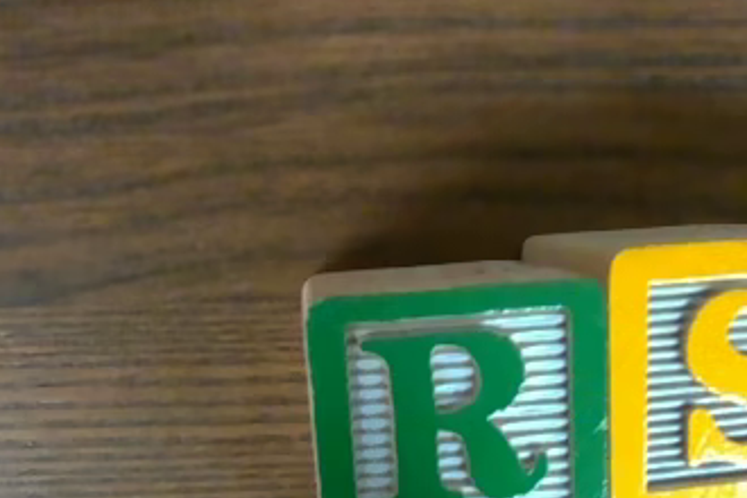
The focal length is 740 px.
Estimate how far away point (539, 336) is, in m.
0.074
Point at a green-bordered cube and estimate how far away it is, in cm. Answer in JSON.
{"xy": [456, 349], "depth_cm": 7.3}
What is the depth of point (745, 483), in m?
0.080
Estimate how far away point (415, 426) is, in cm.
7.4
